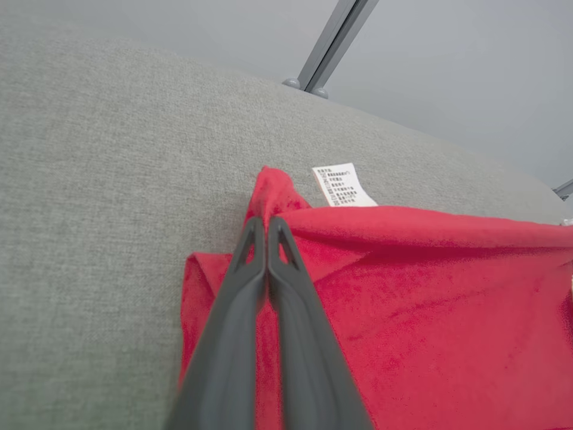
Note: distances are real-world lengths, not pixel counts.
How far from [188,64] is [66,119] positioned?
0.125 m

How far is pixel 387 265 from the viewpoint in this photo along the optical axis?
0.577ft

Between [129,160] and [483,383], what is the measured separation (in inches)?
9.13

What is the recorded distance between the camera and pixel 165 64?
228 mm

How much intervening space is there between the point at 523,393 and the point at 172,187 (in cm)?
23.9

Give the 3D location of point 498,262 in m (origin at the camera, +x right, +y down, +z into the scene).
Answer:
(0.158, 0.036, 0.224)

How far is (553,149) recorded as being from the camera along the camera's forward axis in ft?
2.837

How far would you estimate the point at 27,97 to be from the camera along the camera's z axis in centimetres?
15.0

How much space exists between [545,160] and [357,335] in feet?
3.604

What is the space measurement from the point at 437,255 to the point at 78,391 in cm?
19.6

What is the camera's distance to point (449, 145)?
1.248 feet

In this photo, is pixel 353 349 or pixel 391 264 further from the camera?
pixel 391 264

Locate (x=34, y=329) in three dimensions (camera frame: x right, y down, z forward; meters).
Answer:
(-0.088, 0.040, 0.097)

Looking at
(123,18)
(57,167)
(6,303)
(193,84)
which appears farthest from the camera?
(123,18)

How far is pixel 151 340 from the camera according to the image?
0.111 m

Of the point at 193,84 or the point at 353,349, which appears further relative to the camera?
the point at 193,84

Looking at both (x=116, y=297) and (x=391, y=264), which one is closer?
(x=116, y=297)

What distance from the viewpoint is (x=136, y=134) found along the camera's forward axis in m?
0.166

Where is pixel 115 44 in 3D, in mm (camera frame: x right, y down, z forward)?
(-136, -136, 219)

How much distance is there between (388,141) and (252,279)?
27.2 cm

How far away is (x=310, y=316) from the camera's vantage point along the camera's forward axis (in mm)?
67

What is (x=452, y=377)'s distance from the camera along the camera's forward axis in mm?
160

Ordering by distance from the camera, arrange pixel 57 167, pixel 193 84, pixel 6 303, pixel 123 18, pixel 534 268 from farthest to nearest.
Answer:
pixel 123 18
pixel 534 268
pixel 193 84
pixel 57 167
pixel 6 303
